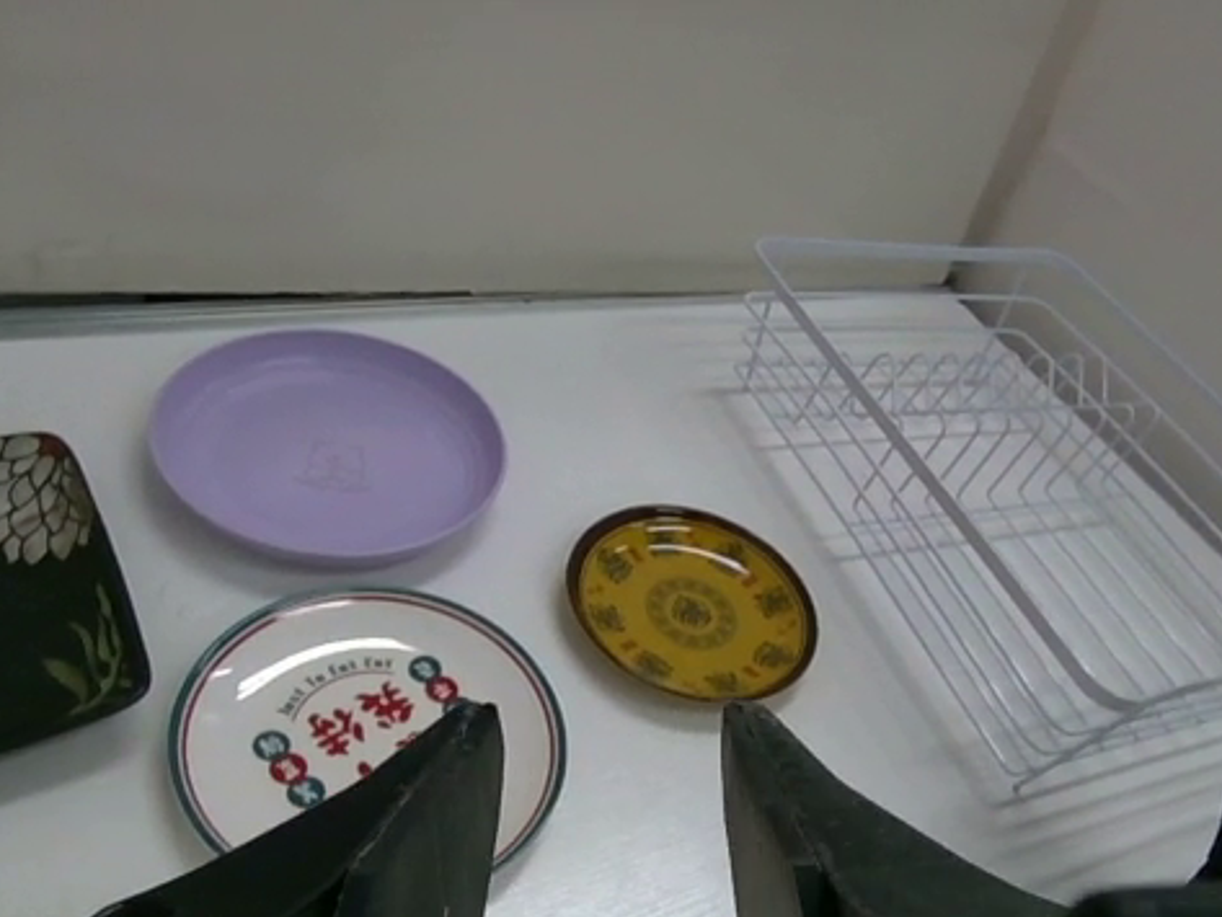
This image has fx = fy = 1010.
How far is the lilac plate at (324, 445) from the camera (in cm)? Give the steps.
Physical span ~ 19.6 cm
Edges: (150, 437), (503, 456)
Apparent span = sqrt((503 - 150)**2 + (456 - 437)**2) = 354 px
Depth = focal length * physical span / apparent span = 1010 * 19.6 / 354 = 55.9 cm
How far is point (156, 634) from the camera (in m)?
0.489
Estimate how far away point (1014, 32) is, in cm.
82.7
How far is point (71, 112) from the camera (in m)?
0.567
